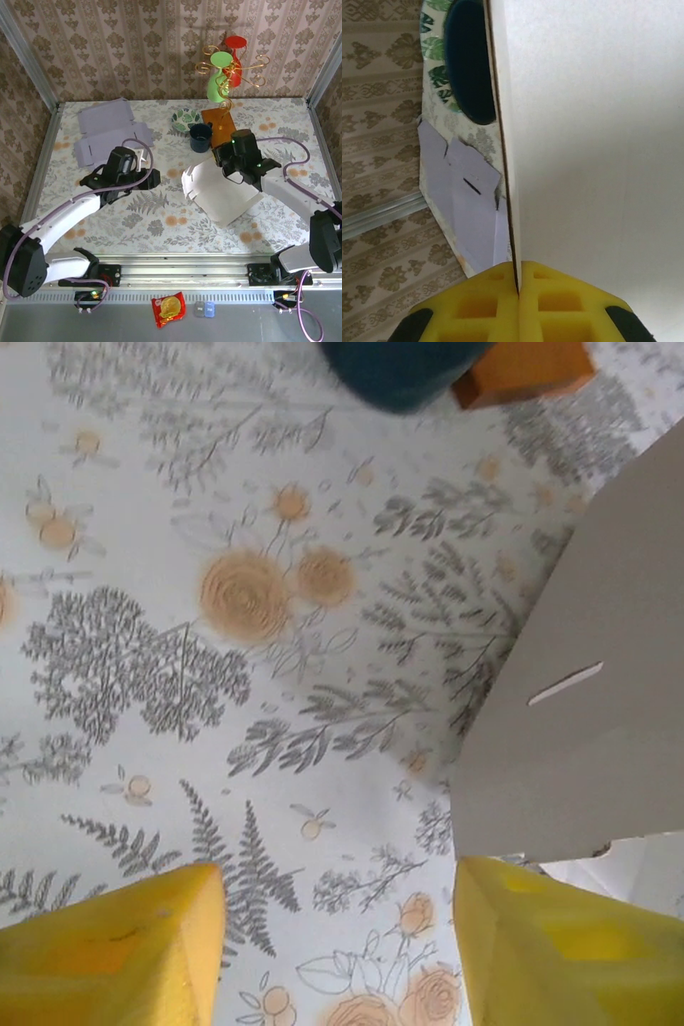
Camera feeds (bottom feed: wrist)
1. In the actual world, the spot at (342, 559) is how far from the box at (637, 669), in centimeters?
14.6 cm
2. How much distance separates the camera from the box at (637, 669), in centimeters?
17.1 cm
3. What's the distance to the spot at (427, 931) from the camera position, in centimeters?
25.4 cm
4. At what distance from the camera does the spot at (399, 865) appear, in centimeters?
25.4 cm
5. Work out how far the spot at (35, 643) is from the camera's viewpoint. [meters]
0.200 m
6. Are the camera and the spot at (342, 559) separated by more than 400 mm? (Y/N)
N
